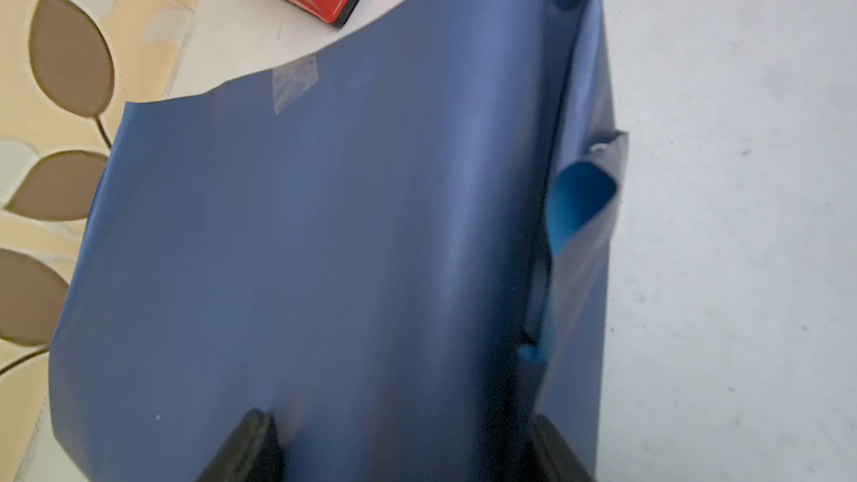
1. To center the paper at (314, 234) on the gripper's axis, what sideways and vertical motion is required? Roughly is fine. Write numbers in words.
left twenty millimetres, up twenty-eight millimetres
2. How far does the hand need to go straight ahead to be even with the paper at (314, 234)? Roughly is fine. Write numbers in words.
thirty-two millimetres
